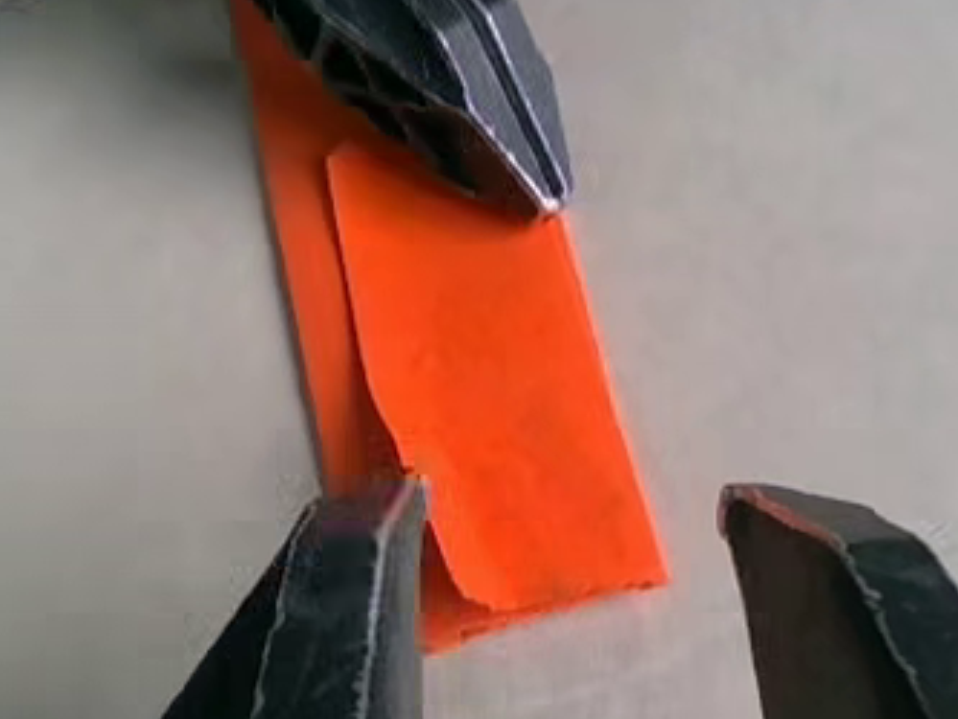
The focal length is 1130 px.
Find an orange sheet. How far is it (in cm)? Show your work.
Pixel: (453, 360)
Endpoints: (298, 334), (571, 254)
Apparent size = sqrt((571 - 298)**2 + (334 - 254)**2) = 284 px
True size ~ 4.3 cm
Depth = focal length * true size / apparent size = 1130 * 4.3 / 284 = 17.1 cm
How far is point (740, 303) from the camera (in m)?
0.17
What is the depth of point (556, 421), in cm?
16.1
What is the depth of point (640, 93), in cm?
18.8
